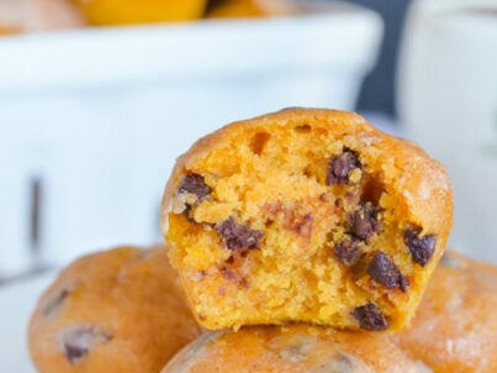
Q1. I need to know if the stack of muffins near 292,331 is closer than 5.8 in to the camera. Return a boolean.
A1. false

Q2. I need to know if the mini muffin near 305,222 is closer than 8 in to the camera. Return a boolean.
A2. false

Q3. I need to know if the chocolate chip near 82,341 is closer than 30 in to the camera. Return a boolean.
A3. true

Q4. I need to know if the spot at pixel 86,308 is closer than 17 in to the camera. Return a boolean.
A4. true

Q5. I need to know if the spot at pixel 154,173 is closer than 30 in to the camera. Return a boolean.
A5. true

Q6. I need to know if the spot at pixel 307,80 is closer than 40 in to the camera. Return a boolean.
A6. true

